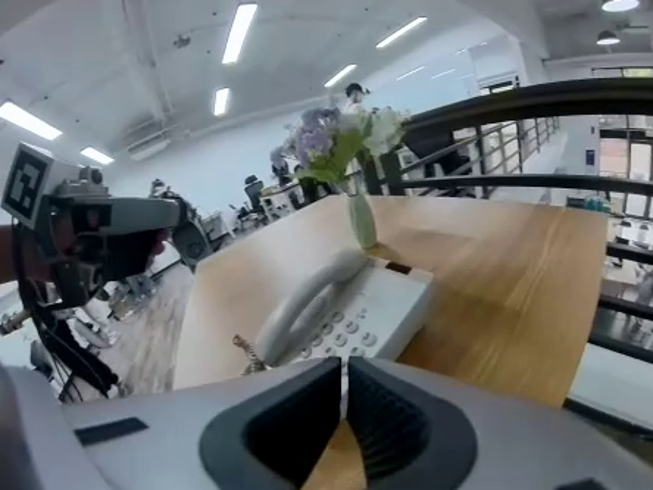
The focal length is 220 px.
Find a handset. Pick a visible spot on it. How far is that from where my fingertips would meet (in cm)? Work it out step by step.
Where the fingertips would meet: at (329, 349), depth: about 10.7 cm
Handset: at (347, 264), depth: about 31.0 cm
Ahead = object depth - fingertip depth = 31.0 - 10.7 = 20.3 cm
Right of the fingertips: about 1.4 cm
Down from the fingertips: about -2.6 cm
Distance = sqrt(ahead^2 + right^2 + down^2) = sqrt(20.3^2 + 1.4^2 + (-2.6)^2) = 20.5 cm
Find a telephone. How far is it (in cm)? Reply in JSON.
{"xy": [361, 305], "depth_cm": 25.9}
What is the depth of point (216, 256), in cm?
93.2
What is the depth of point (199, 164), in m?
4.668
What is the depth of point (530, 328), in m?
0.199
